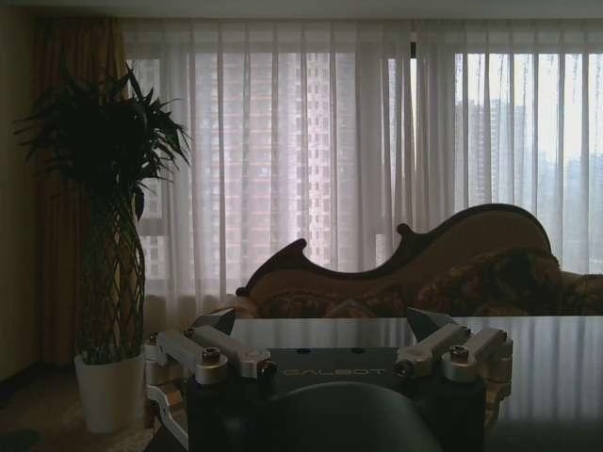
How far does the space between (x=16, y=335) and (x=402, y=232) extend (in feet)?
7.67

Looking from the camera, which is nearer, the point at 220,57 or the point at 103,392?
the point at 103,392

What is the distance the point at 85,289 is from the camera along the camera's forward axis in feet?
5.92

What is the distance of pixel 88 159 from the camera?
1.72 metres

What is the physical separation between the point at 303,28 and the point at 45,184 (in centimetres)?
196.3

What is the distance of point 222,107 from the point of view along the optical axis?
2.49 meters

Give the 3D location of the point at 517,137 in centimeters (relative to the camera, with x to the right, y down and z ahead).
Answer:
(150.0, -65.1, 256.8)

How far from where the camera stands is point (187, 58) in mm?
2490

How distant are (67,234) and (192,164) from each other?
89.8 cm

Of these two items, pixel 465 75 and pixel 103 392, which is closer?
pixel 103 392

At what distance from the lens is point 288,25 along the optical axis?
248.8cm

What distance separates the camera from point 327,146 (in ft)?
8.27

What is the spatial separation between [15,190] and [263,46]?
1.79 meters

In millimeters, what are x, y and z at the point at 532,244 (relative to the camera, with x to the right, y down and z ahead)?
(1197, 68, 1915)

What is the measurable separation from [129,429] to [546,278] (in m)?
2.06

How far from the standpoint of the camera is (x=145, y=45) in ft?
8.14

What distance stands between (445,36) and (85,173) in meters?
2.42

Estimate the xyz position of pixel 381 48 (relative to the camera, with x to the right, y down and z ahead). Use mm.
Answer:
(536, -1248, 2518)

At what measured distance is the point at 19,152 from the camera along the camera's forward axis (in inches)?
87.60

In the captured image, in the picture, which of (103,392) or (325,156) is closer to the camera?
(103,392)

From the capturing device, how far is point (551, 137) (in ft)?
8.41
